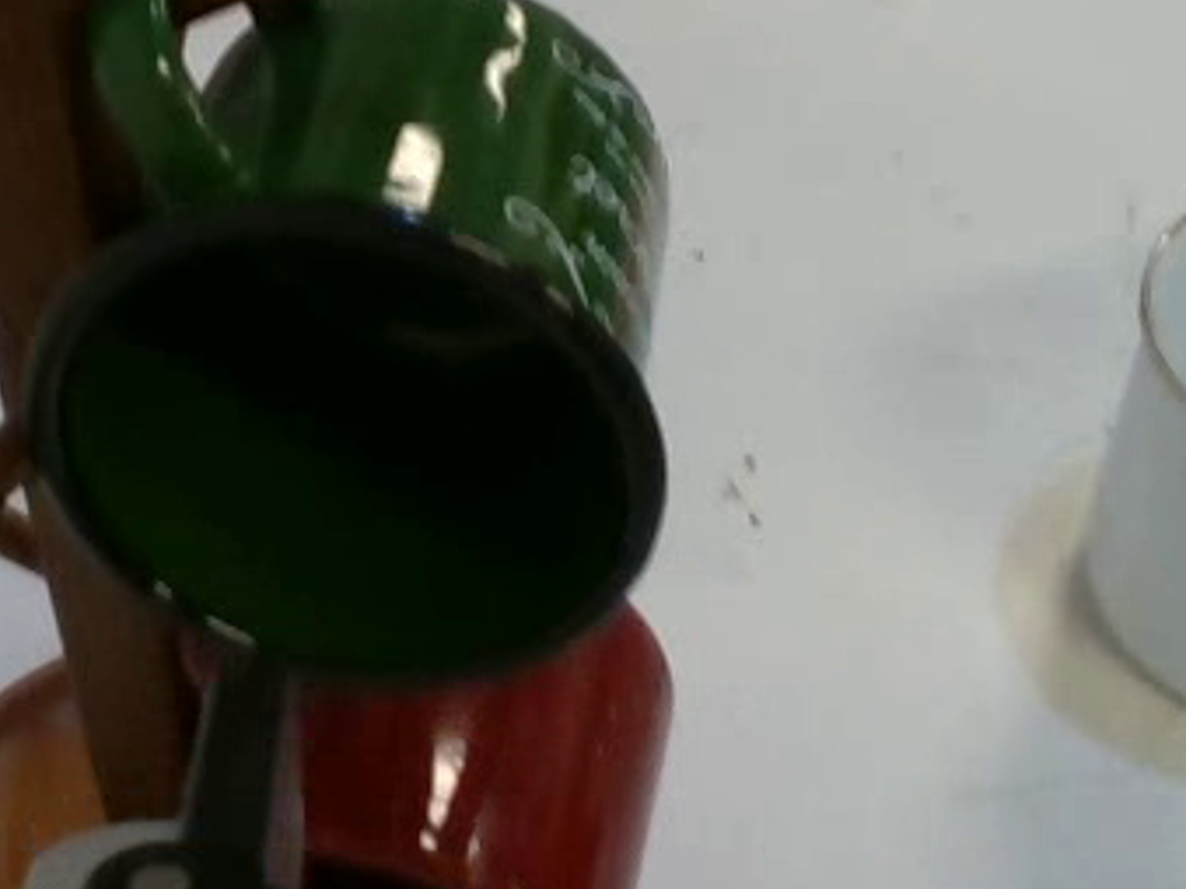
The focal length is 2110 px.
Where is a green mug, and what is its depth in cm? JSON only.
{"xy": [404, 348], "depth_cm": 36.1}
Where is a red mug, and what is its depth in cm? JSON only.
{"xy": [474, 785], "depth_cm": 37.3}
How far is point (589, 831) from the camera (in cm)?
38.3
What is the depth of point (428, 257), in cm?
26.7
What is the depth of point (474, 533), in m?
0.33
